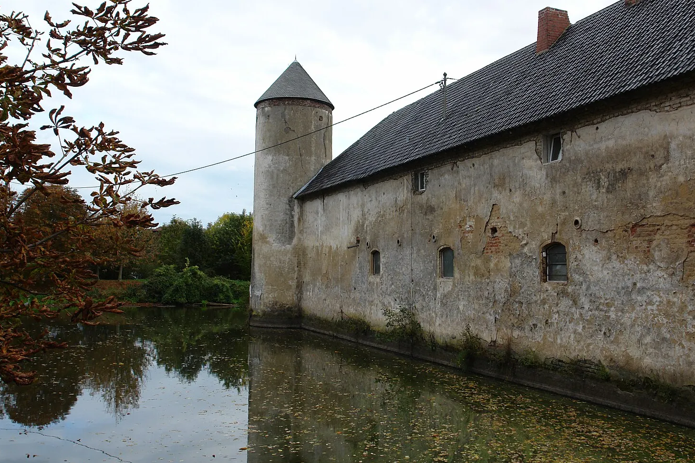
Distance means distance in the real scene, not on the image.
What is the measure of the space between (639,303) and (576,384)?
77.6 inches

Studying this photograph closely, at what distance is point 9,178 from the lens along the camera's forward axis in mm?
3229

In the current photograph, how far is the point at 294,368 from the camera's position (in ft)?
47.1

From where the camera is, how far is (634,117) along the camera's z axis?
9.95 meters

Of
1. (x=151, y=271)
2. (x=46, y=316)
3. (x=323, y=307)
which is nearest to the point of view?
(x=46, y=316)

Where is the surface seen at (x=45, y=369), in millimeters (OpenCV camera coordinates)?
(-6767, 3071, 13892)

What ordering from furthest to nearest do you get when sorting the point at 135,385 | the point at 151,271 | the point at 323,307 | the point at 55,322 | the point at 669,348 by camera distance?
1. the point at 151,271
2. the point at 55,322
3. the point at 323,307
4. the point at 135,385
5. the point at 669,348

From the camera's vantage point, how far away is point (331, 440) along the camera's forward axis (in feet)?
27.4

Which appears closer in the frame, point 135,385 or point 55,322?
point 135,385

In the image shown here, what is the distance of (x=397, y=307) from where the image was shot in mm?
16922

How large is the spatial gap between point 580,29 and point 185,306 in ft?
98.2

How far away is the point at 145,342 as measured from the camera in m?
19.7

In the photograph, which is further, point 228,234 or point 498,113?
point 228,234

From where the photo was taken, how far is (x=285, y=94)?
24411mm

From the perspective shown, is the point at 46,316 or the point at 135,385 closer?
the point at 46,316

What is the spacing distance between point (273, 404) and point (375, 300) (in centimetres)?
801

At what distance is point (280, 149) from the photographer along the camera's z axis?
24373mm

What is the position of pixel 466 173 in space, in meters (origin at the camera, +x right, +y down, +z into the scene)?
(2.88, -1.40, 14.19)

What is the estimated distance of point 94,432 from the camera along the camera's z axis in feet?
28.9

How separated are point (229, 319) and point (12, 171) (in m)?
26.5

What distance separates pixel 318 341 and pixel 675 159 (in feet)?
43.6

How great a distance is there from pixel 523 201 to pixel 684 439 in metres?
5.54

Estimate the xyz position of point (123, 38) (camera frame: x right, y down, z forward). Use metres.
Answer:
(-1.37, -1.19, 3.67)
